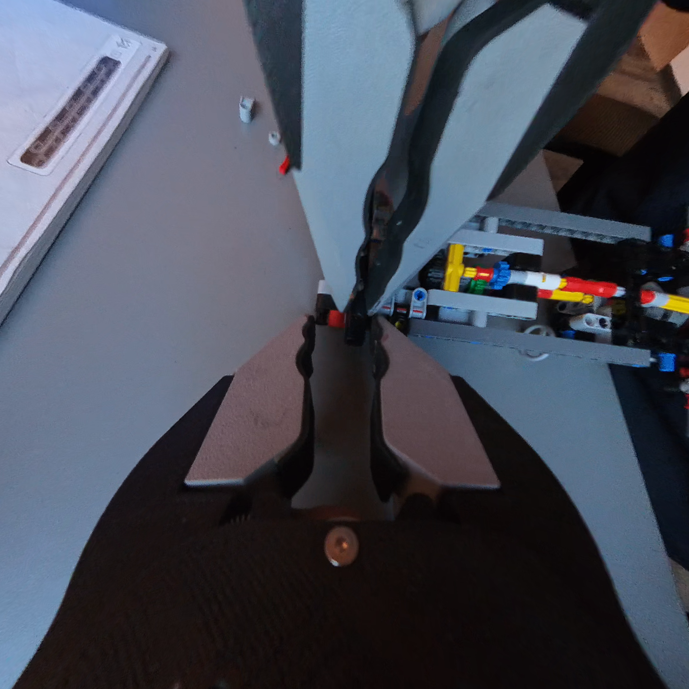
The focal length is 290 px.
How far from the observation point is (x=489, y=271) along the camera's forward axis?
0.474 feet

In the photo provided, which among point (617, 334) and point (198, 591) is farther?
point (617, 334)

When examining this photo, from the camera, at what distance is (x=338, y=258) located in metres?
0.10

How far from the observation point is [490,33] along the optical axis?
0.214 feet

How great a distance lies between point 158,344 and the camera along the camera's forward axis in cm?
13.7

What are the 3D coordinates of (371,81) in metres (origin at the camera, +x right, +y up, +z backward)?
(0.007, 0.063, -0.069)

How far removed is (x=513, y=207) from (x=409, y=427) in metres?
0.14

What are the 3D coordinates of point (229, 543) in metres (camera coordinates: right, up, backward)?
(-0.020, -0.034, -0.050)

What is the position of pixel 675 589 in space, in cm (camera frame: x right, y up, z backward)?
(19.1, -14.1, -16.7)

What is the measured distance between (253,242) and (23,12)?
184mm

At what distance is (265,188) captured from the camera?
0.18m

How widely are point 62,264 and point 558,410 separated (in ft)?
0.94

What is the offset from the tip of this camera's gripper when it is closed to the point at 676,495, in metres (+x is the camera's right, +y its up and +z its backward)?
(0.202, -0.106, -0.023)

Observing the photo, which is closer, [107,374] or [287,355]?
[287,355]

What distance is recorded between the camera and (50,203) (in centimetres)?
13.8

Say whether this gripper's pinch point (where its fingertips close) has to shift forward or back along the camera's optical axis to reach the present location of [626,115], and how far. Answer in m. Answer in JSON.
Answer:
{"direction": "forward", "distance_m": 0.201}

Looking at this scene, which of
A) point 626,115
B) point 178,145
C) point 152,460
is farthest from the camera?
point 626,115

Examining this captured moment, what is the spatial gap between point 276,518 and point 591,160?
49.0 cm

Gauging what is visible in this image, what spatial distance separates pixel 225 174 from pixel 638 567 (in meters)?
0.33

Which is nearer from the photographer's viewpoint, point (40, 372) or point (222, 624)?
point (222, 624)

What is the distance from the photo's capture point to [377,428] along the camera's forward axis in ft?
0.25

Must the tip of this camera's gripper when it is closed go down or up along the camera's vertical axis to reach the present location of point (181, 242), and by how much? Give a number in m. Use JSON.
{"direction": "up", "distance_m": 0.039}

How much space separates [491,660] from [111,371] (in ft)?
0.51

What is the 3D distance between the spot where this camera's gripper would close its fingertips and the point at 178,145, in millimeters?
142

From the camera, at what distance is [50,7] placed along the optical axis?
0.17 meters

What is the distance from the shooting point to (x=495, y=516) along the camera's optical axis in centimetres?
5.8

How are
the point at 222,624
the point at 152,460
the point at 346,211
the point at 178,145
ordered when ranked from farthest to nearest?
1. the point at 178,145
2. the point at 346,211
3. the point at 152,460
4. the point at 222,624
